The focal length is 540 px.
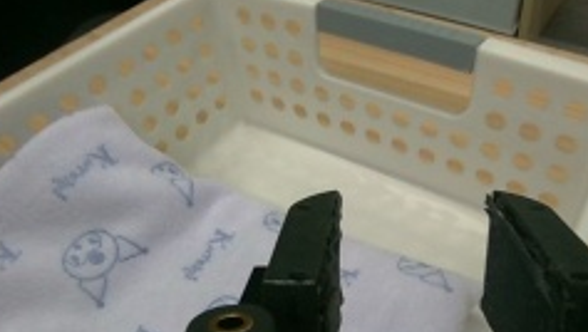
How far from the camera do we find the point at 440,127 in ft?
0.778

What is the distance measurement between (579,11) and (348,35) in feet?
5.030

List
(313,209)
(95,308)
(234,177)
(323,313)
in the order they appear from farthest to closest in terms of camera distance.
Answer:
(234,177), (95,308), (313,209), (323,313)

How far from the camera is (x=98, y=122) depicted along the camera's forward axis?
23.4 cm

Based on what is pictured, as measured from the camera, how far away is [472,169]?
0.237m

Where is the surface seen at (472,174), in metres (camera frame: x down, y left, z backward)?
(0.004, -0.082, -0.239)

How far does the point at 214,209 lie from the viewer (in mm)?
239

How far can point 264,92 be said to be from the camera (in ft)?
0.980

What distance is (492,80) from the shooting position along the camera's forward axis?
20.9cm

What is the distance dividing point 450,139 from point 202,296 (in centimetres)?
12.4

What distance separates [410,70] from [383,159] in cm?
9.9

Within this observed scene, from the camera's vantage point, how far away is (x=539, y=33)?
55.63 inches

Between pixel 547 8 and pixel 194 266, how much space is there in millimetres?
1438

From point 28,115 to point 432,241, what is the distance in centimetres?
17.4

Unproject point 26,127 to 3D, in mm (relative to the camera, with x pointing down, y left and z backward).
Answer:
(-14, 103, -228)

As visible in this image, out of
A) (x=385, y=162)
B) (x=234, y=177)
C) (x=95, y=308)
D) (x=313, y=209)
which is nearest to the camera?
(x=313, y=209)

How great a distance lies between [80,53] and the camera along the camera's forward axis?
239mm

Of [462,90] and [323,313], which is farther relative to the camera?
[462,90]

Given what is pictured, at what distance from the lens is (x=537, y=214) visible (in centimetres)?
9.0

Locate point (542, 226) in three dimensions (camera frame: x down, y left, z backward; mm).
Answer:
(10, -41, -85)

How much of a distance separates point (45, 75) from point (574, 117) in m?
0.206

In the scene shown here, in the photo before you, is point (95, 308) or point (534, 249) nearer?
point (534, 249)

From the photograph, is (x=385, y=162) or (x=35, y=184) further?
(x=385, y=162)
